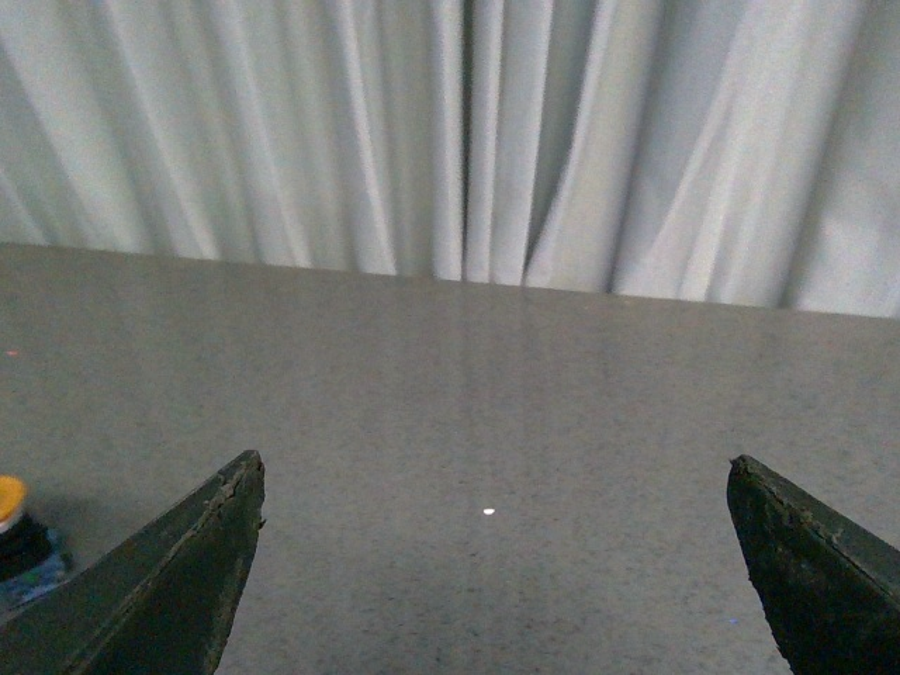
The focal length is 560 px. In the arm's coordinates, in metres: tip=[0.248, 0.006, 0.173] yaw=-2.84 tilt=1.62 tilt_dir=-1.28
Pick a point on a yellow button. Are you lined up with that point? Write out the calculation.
Yellow button: at (14, 491)
Where the gripper would land if lowered vertically: below the picture
Offset right in the picture ~ -0.261 m
Offset up in the picture ~ 0.166 m
Picture right, in the arm's axes = (cos(yaw), sin(yaw)) = (cos(-2.84), sin(-2.84)) = (-0.955, -0.297)
Picture up, in the arm's axes = (-sin(yaw), cos(yaw)) = (0.297, -0.955)
Move = offset right * picture right + offset up * picture up = -0.261 * (-0.955, -0.297) + 0.166 * (0.297, -0.955) = (0.299, -0.081) m
Goal = tip + move = (0.248, 0.006) + (0.299, -0.081) = (0.547, -0.075) m
Distance to move = sqrt(0.299**2 + (-0.081)**2) = 0.310 m
Lined up (within 0.02 m)? 0.310 >= 0.02, so no
